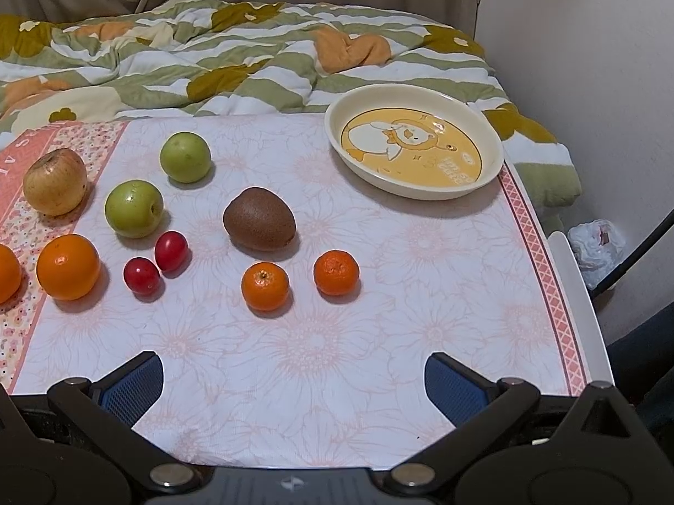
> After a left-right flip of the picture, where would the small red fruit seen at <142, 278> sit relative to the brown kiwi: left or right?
right
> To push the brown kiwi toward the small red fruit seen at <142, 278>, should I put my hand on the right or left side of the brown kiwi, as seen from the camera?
right
